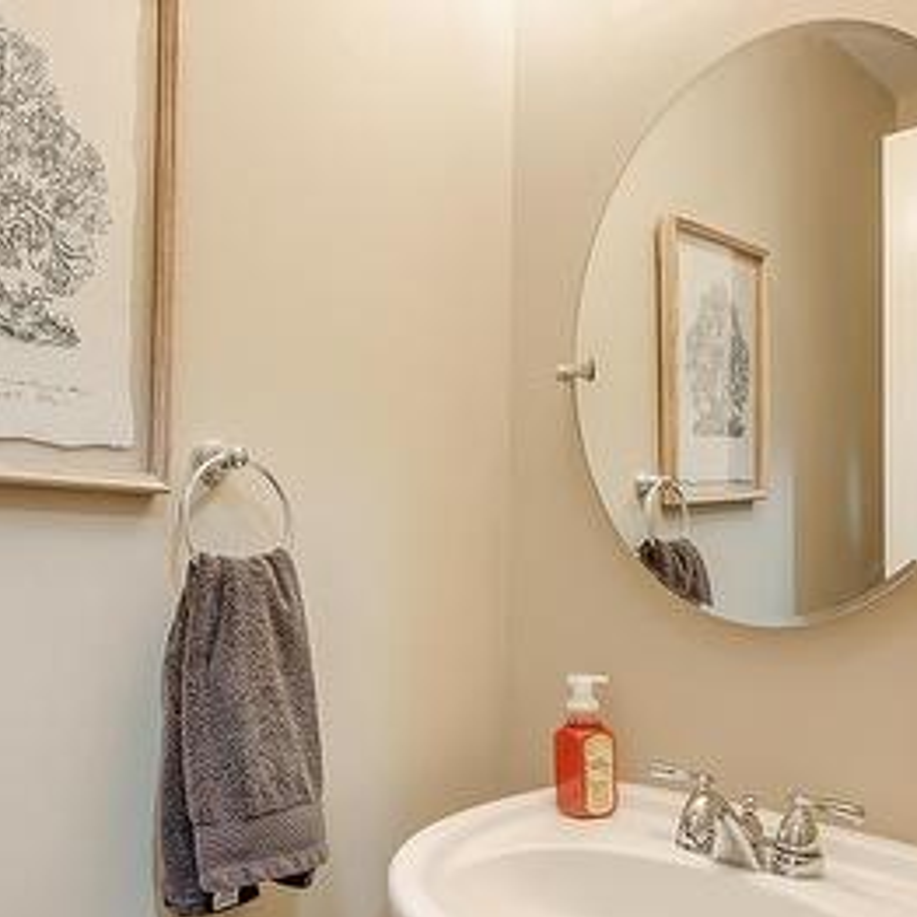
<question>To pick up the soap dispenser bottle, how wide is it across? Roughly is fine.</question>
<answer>About 3 in, judging by the image.</answer>
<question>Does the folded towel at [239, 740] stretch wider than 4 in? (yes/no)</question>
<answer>Yes</answer>
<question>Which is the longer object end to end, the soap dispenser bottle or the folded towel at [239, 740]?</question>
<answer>The folded towel is larger.</answer>
